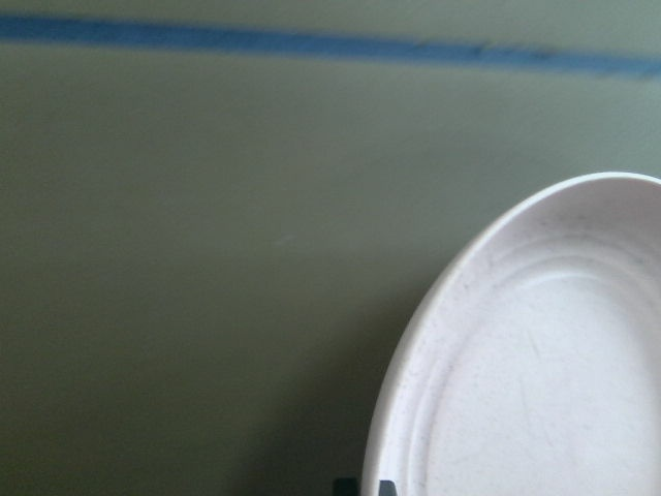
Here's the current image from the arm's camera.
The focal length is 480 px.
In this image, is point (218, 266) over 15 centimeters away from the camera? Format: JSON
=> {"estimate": true}
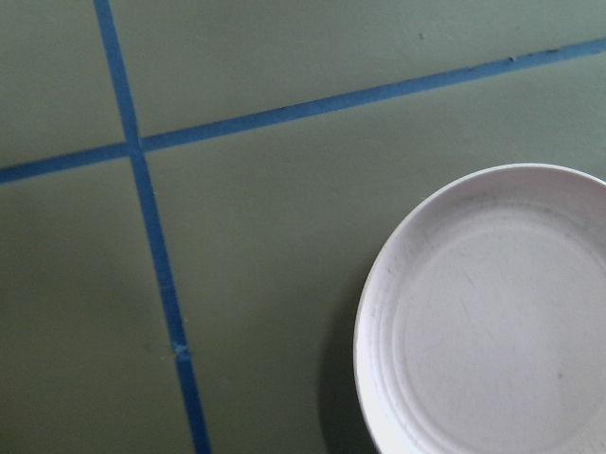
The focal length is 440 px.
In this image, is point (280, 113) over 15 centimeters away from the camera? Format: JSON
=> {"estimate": true}
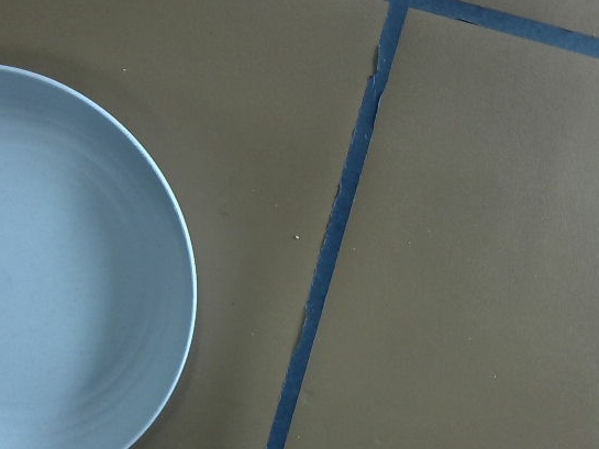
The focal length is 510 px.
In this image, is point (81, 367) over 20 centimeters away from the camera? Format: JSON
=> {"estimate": true}
